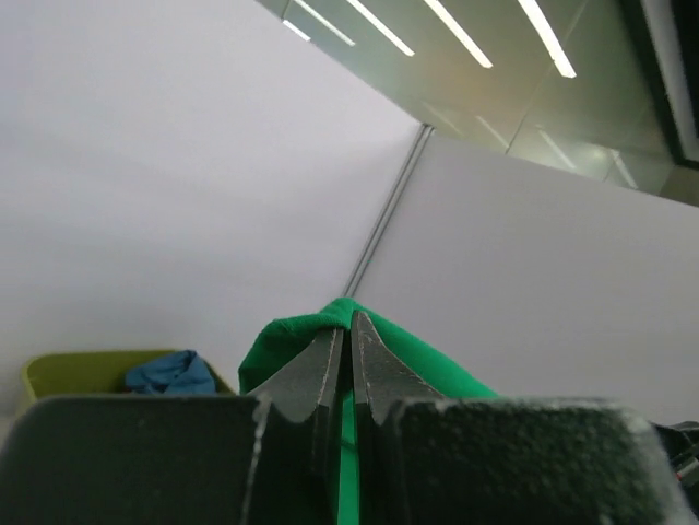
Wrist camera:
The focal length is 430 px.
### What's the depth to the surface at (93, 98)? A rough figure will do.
Around 68 centimeters.

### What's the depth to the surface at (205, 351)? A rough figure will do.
Around 102 centimeters.

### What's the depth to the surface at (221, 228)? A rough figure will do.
Around 91 centimeters.

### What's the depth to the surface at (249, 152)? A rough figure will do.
Around 88 centimeters.

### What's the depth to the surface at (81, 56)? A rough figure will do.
Around 65 centimeters.

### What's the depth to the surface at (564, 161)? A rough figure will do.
Around 237 centimeters.

